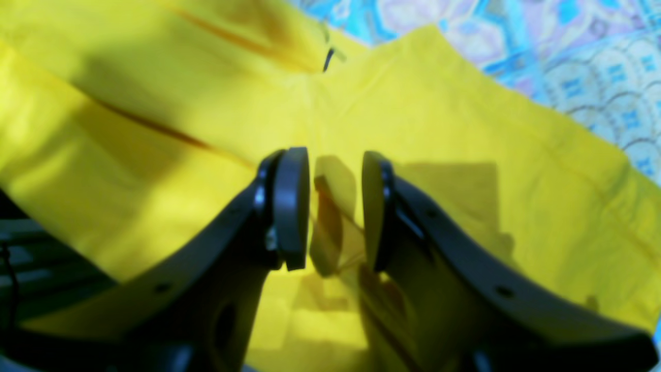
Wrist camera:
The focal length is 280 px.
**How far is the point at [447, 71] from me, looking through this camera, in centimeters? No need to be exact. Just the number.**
17

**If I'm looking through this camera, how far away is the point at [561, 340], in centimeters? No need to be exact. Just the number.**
4

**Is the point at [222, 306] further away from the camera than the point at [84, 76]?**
No.

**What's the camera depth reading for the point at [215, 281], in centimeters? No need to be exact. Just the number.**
7

